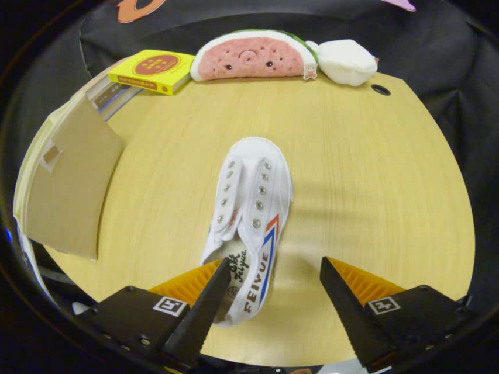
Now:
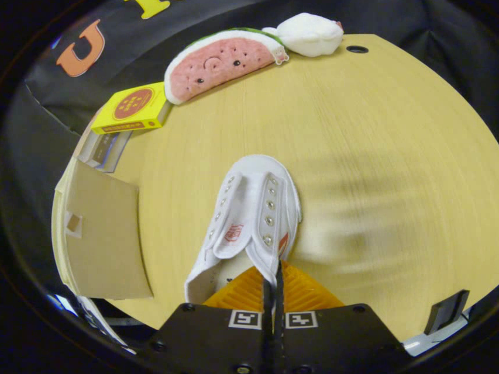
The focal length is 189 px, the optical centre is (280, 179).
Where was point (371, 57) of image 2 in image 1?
[389, 101]
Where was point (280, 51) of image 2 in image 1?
[312, 68]
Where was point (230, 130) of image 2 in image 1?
[236, 123]
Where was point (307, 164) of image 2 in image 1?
[296, 177]
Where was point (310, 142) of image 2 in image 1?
[306, 158]
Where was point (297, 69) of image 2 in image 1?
[319, 90]
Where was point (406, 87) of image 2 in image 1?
[409, 138]
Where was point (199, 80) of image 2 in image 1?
[228, 66]
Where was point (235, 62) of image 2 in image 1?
[268, 63]
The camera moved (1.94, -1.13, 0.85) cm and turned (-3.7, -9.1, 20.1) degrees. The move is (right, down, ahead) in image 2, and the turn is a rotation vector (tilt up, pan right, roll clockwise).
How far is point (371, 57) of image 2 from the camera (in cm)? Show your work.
In image 1: (389, 101)
Lens distortion: too large to triangulate
Estimated depth: about 27.4 cm
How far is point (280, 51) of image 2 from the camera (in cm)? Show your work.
In image 1: (312, 68)
Lens distortion: too large to triangulate
Estimated depth: about 31.5 cm
